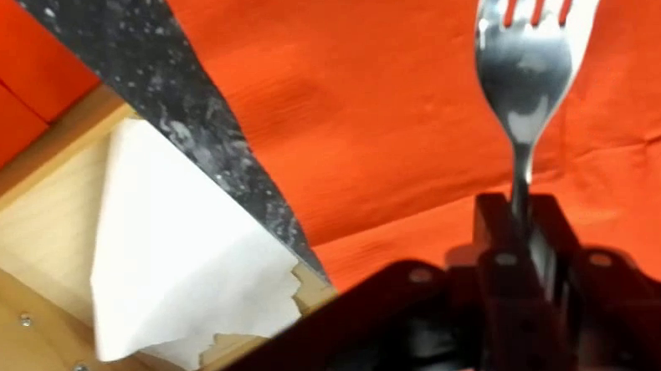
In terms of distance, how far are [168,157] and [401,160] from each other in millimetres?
214

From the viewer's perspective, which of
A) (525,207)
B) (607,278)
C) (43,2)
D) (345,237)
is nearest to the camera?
(607,278)

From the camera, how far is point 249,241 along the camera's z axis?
0.432 m

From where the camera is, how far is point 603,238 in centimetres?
22.4

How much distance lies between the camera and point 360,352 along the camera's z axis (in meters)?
0.101

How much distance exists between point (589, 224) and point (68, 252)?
0.361m

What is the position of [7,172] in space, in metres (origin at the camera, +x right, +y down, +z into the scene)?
(-0.181, -0.008, 0.373)

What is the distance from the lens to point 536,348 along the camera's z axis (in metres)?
0.090

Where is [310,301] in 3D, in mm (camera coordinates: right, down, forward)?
(-14, 87, 467)

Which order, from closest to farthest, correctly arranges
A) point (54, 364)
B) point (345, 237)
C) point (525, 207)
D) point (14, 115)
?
point (525, 207) → point (345, 237) → point (14, 115) → point (54, 364)

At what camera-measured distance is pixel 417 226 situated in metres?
0.225

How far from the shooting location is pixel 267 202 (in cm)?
22.5

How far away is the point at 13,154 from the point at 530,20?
0.348 metres

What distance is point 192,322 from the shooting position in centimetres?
47.7

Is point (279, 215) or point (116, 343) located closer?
point (279, 215)

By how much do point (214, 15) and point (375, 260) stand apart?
106mm

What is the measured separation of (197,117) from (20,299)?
32.5cm

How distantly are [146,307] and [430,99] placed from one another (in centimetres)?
32.7

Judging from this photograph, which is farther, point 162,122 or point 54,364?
point 54,364

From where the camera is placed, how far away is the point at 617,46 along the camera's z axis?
18.0 centimetres

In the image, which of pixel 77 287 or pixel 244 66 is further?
pixel 77 287

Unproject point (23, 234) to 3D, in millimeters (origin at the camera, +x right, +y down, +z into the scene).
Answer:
(-204, 33, 442)

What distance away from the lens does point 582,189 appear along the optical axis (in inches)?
8.35
